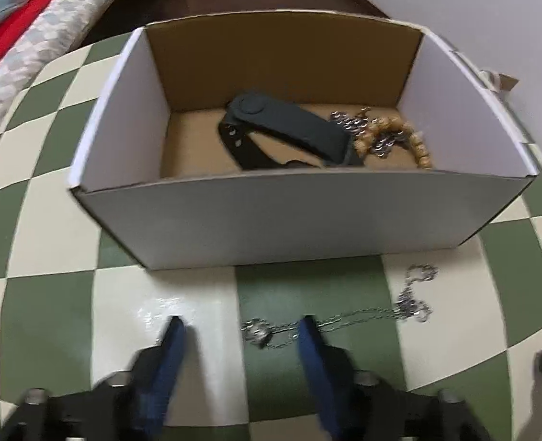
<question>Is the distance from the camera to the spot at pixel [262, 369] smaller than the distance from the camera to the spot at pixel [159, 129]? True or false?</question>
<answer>true</answer>
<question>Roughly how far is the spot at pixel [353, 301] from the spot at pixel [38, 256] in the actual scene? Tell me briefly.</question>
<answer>Roughly 18.2 cm.</answer>
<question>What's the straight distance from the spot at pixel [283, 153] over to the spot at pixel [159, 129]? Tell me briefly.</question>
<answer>Approximately 7.7 cm.</answer>
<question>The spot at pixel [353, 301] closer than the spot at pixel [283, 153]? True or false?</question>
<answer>true</answer>
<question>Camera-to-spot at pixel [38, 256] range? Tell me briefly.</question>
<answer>13.7 cm.</answer>
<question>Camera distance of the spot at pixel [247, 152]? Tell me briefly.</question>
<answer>The camera is 12.8 cm from the spot at pixel [247, 152].</answer>
